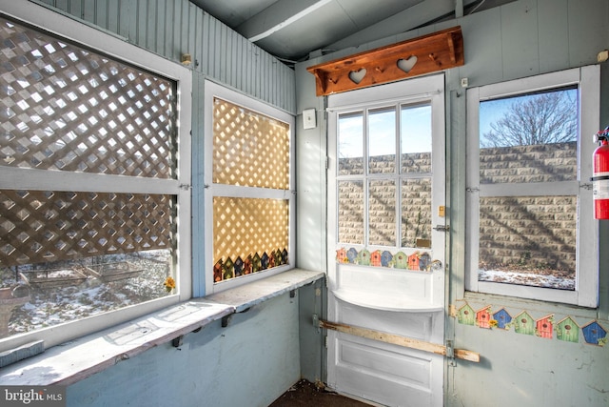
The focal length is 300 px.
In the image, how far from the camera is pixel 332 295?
237 centimetres

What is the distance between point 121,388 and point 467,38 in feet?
8.78

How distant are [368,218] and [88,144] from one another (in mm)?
1716

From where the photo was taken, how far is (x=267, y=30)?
6.79 feet

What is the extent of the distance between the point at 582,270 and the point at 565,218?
0.29m

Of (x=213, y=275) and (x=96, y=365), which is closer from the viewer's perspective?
(x=96, y=365)

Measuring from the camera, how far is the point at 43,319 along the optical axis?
3.81 feet

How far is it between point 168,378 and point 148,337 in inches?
18.6

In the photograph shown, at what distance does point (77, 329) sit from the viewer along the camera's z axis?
1.23 meters

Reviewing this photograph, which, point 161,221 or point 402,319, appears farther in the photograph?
point 402,319

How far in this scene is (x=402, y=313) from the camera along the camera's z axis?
2.07 m

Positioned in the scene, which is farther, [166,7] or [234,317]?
[234,317]

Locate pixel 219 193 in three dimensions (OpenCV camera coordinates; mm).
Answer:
(-532, -65, 1891)

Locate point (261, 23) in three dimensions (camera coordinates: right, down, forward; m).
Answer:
(-0.30, -1.23, 2.08)

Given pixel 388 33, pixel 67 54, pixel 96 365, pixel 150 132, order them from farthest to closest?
pixel 388 33 > pixel 150 132 > pixel 67 54 > pixel 96 365

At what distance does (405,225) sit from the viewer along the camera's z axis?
2096 millimetres

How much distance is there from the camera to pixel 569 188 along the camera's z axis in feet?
5.49

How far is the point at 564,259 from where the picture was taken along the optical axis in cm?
170

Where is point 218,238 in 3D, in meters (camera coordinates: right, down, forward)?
(-0.54, 0.22, 1.90)

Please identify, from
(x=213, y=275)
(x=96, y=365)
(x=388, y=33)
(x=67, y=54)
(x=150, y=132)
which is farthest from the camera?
(x=388, y=33)

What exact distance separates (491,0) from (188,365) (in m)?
2.87

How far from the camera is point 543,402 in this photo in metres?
1.73

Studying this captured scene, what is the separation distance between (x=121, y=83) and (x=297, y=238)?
1.64 meters
